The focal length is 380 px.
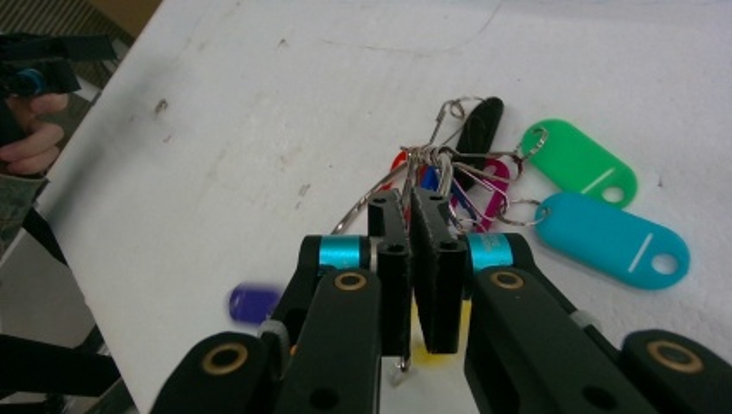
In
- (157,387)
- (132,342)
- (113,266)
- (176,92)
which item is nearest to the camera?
(157,387)

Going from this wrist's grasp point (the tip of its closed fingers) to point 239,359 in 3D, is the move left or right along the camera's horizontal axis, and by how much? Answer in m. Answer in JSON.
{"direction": "left", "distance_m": 0.027}

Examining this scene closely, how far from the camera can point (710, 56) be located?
0.138m

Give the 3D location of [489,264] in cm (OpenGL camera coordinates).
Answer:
(2.7, -1.3, -8.1)

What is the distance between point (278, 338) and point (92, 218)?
0.373m

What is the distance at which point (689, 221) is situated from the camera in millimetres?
122

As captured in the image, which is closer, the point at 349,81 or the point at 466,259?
the point at 466,259

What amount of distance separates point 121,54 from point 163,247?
216.3cm

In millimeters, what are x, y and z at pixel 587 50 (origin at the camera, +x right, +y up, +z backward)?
(97, 68, -163)

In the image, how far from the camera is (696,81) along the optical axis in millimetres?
137

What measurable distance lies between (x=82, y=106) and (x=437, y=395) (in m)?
2.587

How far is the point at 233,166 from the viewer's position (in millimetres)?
263

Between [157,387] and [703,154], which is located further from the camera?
[157,387]

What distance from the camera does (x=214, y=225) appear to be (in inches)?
9.80

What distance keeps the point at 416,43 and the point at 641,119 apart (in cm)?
12.4

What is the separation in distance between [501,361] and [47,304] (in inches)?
89.31

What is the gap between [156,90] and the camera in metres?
0.386

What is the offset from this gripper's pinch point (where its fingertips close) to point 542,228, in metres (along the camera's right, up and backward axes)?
(0.057, -0.002, -0.027)

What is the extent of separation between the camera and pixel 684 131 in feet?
0.436

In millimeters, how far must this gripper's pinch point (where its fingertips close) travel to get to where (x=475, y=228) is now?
58

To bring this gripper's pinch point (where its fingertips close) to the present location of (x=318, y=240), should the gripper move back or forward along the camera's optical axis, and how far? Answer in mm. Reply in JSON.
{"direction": "back", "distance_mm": 22}

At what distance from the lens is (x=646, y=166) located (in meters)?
0.135

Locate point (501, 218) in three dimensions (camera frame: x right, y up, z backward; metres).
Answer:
(0.056, -0.005, -0.154)

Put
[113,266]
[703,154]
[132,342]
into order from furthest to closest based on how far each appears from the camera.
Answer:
1. [113,266]
2. [132,342]
3. [703,154]

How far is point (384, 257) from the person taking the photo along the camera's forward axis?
8.2cm

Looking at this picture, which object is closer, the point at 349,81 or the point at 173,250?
the point at 349,81

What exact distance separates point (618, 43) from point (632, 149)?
0.051 metres
